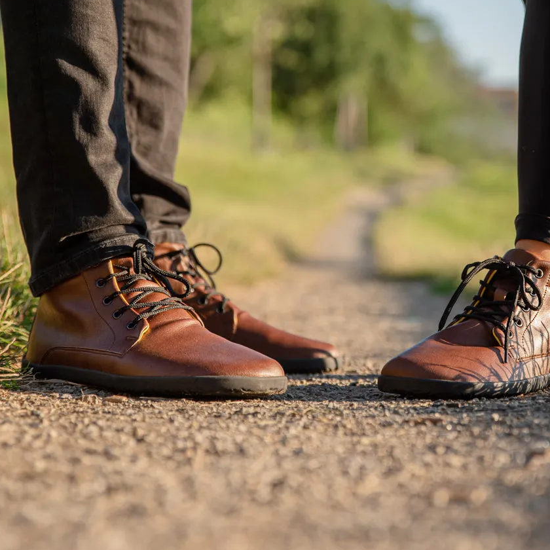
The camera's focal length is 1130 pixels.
Operator: I'd like the distance from the camera to the brown leather boot at 139,338.
A. 27.3 inches
B. 47.1 inches
C. 15.9 inches
Robot: B
Operator: The rolled jeans cuff at 82,260 is how far from the camera?
A. 25.4 inches
B. 7.2 inches
C. 13.5 inches
D. 47.6 inches
Robot: D
Operator: The brown leather boot at 139,338 and the black rubber sole at 165,384: distance?
A. 8.1 inches
B. 2.5 inches
C. 4.5 inches
Robot: B
